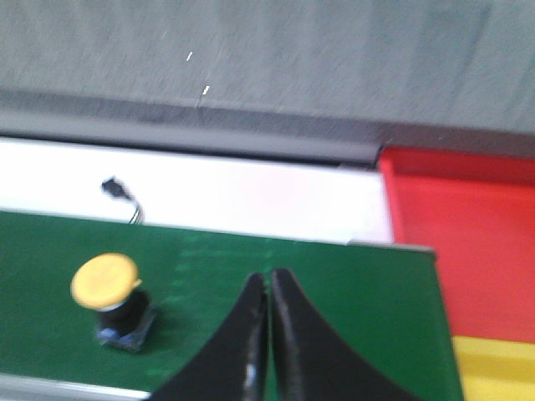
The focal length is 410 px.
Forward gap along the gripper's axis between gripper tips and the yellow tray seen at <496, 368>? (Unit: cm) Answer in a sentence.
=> The remaining forward travel before the fingers are even with the yellow tray seen at <496, 368> is 18.4 cm.
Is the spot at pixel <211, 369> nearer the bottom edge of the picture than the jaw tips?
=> Yes.
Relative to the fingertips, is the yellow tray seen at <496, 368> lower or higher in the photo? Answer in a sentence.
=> In the photo, the yellow tray seen at <496, 368> appears lower than the fingertips.
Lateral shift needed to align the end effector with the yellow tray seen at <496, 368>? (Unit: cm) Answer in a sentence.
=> The left/right gap between the gripper fingers and the yellow tray seen at <496, 368> measures 19.5 cm right.
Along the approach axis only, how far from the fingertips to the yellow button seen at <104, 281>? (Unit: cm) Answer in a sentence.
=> Moving straight along its axis, the tool tip reaches the level of the yellow button seen at <104, 281> after 12.6 cm.
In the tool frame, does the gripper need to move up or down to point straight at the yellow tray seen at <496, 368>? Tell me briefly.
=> It's down.
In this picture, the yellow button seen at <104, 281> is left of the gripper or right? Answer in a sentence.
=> Aligning the TCP with the yellow button seen at <104, 281> requires a shift to the left.
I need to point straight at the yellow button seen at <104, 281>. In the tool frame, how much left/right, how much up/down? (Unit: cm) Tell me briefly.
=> Shift 10.5 cm left and 7.5 cm down.
